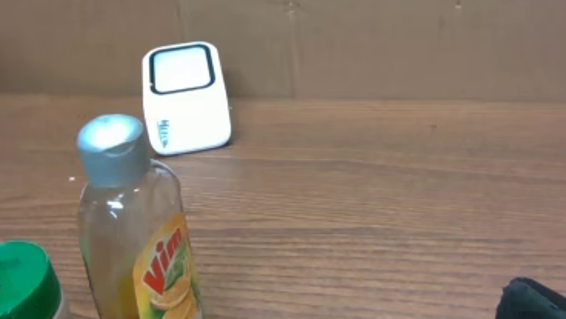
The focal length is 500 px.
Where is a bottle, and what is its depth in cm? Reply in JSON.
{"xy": [136, 250], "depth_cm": 23.9}
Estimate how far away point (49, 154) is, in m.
0.582
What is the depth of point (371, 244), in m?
0.384
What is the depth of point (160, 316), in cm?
25.8
